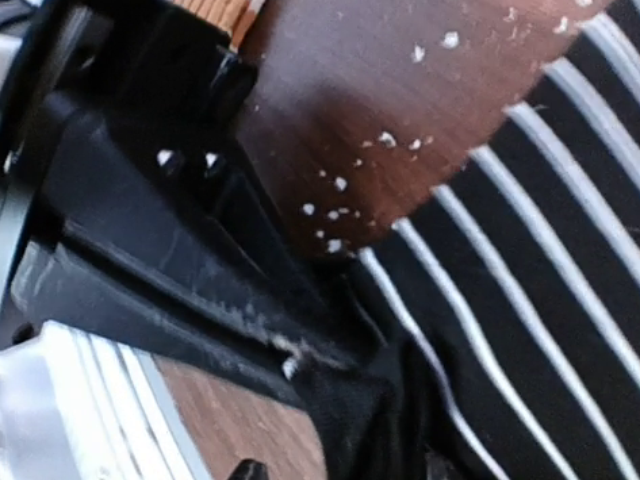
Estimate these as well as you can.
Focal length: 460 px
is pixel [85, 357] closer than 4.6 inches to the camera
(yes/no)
no
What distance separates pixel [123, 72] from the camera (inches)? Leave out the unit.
3.8
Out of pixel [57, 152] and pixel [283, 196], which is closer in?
pixel [57, 152]
